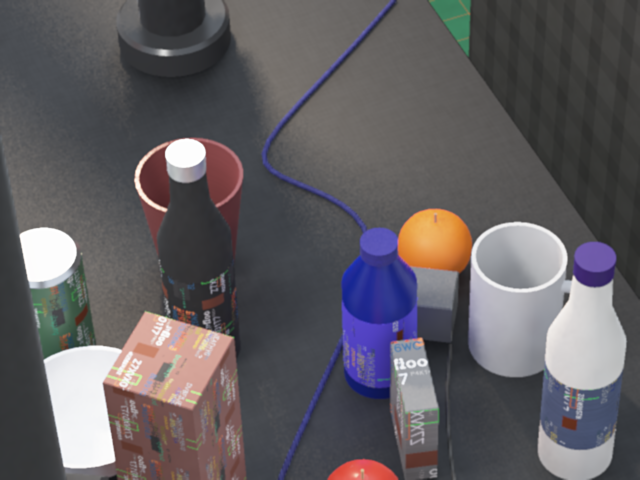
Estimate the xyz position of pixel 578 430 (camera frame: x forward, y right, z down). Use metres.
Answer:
(1.588, 0.201, 0.148)

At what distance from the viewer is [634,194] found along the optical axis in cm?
217.8

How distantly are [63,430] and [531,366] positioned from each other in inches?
15.39

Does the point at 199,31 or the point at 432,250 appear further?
the point at 199,31

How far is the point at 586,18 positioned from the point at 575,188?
0.247 m

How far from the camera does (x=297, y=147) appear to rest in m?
1.906

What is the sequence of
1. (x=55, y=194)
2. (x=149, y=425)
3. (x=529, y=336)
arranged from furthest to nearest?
1. (x=55, y=194)
2. (x=529, y=336)
3. (x=149, y=425)

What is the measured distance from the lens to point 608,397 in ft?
5.138

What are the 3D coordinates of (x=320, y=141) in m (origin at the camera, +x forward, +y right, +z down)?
(1.911, 0.000, -0.092)

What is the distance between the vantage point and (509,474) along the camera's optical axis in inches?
64.59

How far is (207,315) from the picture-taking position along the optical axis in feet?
5.469

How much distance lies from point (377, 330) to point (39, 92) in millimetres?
508

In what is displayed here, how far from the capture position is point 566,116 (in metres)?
2.291

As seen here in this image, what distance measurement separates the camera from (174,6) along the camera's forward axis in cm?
193.9

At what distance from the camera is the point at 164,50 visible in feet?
6.407

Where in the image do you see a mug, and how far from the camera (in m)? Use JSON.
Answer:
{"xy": [515, 313], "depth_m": 1.651}

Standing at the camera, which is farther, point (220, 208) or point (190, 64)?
point (190, 64)

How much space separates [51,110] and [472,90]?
0.403m
